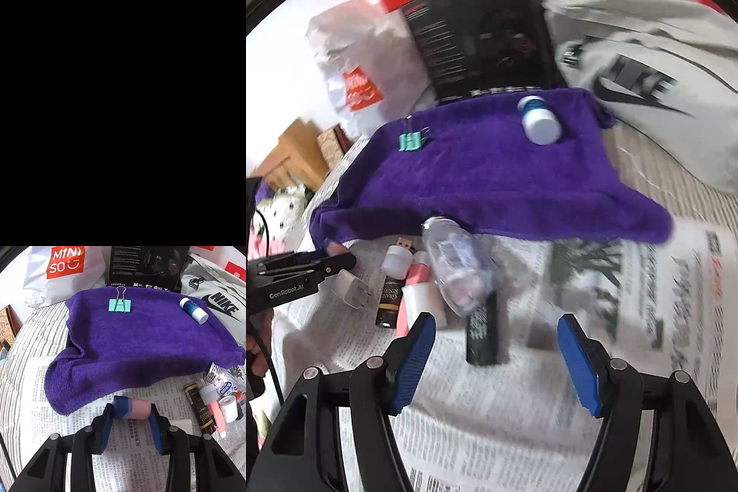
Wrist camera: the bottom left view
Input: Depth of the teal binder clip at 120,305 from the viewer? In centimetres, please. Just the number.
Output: 20.1
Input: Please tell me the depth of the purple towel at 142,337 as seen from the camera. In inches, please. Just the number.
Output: 7.0
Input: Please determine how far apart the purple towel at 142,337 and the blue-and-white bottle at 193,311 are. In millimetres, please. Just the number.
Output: 167
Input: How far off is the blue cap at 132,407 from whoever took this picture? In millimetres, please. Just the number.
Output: 95
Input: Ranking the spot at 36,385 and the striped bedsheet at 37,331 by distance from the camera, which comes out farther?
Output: striped bedsheet at 37,331
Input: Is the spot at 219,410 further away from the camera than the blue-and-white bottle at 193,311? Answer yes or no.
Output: No
